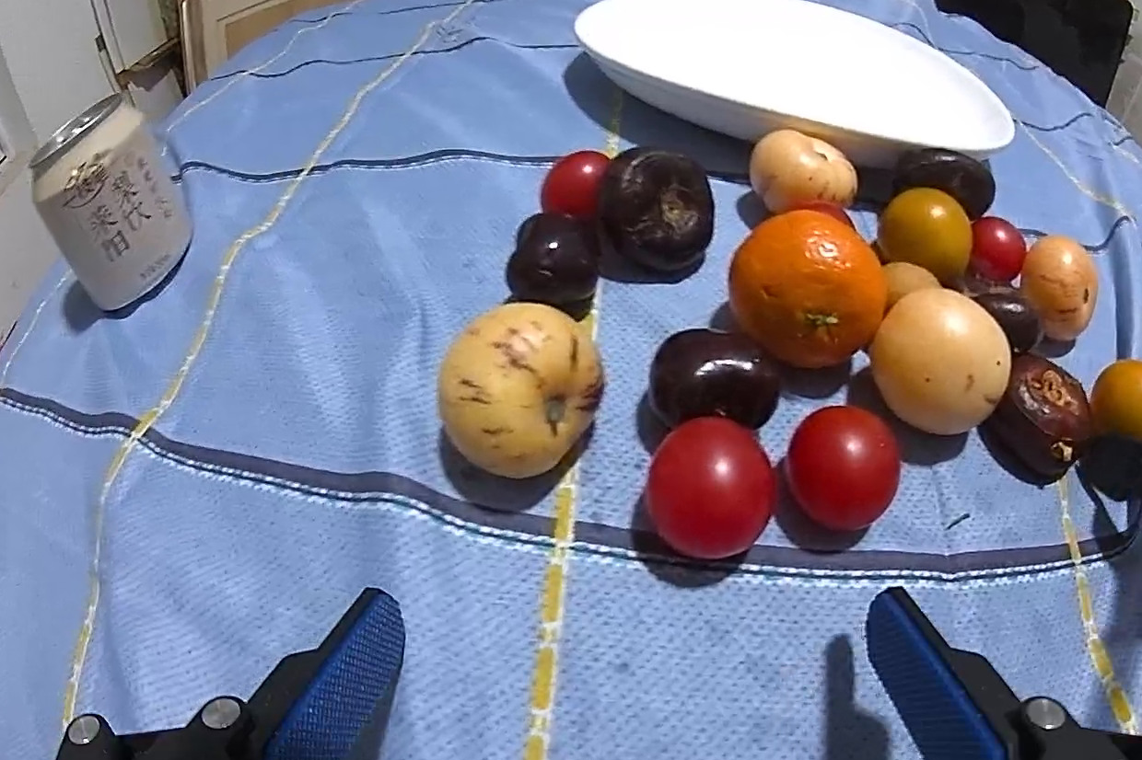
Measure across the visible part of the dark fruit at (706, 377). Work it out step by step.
True size ≈ 3.2 cm
Edges: (650, 377), (780, 379)
Apparent size = √((780 − 650)² + (379 − 377)²) = 130 px
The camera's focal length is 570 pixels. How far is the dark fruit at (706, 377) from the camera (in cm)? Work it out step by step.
Distance from the camera = focal length × true size / apparent size = 570 × 3.2 / 130 = 14.0 cm
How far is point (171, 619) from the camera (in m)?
0.11
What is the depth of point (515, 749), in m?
0.11
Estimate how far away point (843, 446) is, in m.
0.12
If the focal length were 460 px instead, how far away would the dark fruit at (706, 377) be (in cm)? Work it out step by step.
Distance from the camera = focal length × true size / apparent size = 460 × 3.2 / 130 = 11.3 cm
